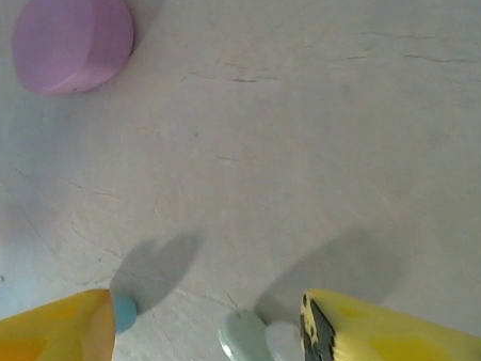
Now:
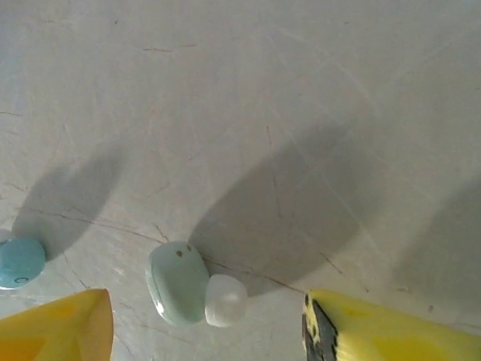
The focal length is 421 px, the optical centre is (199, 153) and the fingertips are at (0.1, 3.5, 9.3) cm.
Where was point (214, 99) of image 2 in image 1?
[273, 200]
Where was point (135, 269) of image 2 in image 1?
[210, 327]
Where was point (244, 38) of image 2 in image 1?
[295, 156]
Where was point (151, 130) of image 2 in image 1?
[224, 219]
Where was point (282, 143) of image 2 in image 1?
[326, 238]
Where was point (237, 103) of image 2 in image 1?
[290, 204]
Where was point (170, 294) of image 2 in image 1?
[237, 350]
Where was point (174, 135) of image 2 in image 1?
[241, 223]
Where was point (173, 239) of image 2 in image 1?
[241, 306]
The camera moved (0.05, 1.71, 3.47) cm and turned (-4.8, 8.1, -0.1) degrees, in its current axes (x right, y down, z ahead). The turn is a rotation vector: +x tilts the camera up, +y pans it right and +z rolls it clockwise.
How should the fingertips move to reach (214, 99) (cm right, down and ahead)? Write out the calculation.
In image 1: (273, 200)
Lens distortion: small
Without the rotation = (273, 200) rotated by (4.8, -8.1, 0.1) degrees = (212, 164)
Shift in y = 164 - 99 = 65 px
Pixels from centre = 164 - 153 = 11 px
Depth = (focal length * move down - pixels from centre * move ahead) / shift = (421 * 1.71 - 11 * 3.47) / 65 = (719.91 - 38.17) / 65 = 681.74 / 65 = 10.5 cm
Right of the camera = (x - centre x) * depth / focal length = (214 - 199) * 10.5 / 421 = 0.4 cm
Down from the camera = (y - centre y) * depth / focal length = (99 - 153) * 10.5 / 421 = -1.3 cm
From the fingertips = (right, down, depth) - fingertips = (0.4, -1.3, 10.5) - (0.1, 3.5, 9.3) = (0.3, -4.8, 1.2) cm
Between the fingers? no
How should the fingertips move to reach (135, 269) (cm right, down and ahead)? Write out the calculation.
In image 1: (210, 327)
Lens distortion: small
Without the rotation = (210, 327) rotated by (4.8, -8.1, 0.1) degrees = (151, 288)
Shift in y = 288 - 269 = 19 px
Pixels from centre = 288 - 153 = 135 px
Depth = (focal length * move down - pixels from centre * move ahead) / shift = (421 * 1.71 - 135 * 3.47) / 19 = (719.91 - 468.45) / 19 = 251.46 / 19 = 13.2 cm
Right of the camera = (x - centre x) * depth / focal length = (135 - 199) * 13.2 / 421 = -2.0 cm
Down from the camera = (y - centre y) * depth / focal length = (269 - 153) * 13.2 / 421 = 3.6 cm
From the fingertips = (right, down, depth) - fingertips = (-2.0, 3.6, 13.2) - (0.1, 3.5, 9.3) = (-2.1, 0.1, 3.9) cm
Between the fingers? no
